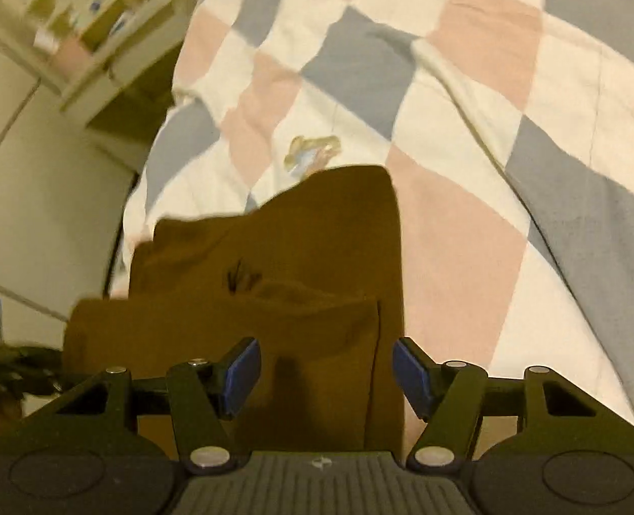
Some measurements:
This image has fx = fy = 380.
**Question:** If you measured from the camera, would pixel x=268, y=77 or the brown garment @ x=306, y=262 be closer? Reply in plain English.
**Answer:** I'd say the brown garment @ x=306, y=262.

**Question:** am i right that pixel x=89, y=231 is further from camera than pixel x=511, y=18
**Answer:** yes

**Question:** What's the range from the camera to pixel x=608, y=60? Reply in plain English.
**Answer:** Looks like 21.8cm.

**Question:** How far away from the viewer does the bed @ x=504, y=83 sit? Reply in plain English.
**Answer:** 26.2cm from the camera.

**Question:** distance camera pixel x=379, y=190
Reply in plain English.
**Answer:** Close to 24.8cm.

**Question:** Work out how far pixel x=615, y=128 is from the camera's viewpoint. Reply in plain English.
**Answer:** It's about 20.4cm away.

**Question:** please estimate depth for pixel x=535, y=122
Reply in plain English.
**Answer:** Pixel x=535, y=122 sits about 23.8cm away.

